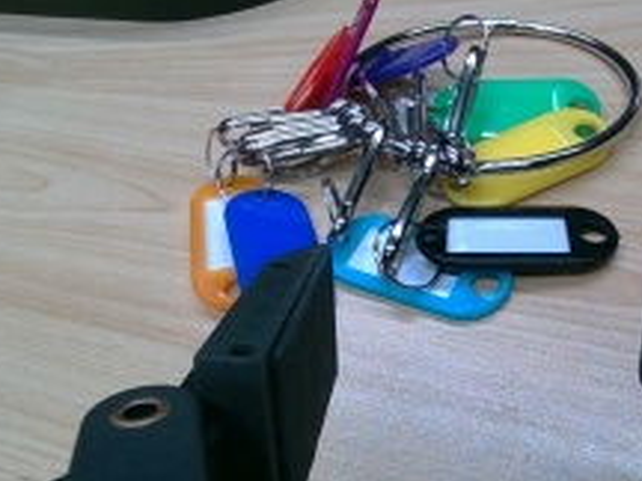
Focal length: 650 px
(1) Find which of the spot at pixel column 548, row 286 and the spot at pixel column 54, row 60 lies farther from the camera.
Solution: spot at pixel column 54, row 60
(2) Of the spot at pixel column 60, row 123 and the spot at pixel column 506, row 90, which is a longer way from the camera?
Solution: spot at pixel column 60, row 123
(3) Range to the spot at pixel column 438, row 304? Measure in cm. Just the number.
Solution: 14.4
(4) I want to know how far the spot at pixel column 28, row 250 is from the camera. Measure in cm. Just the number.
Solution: 20.2
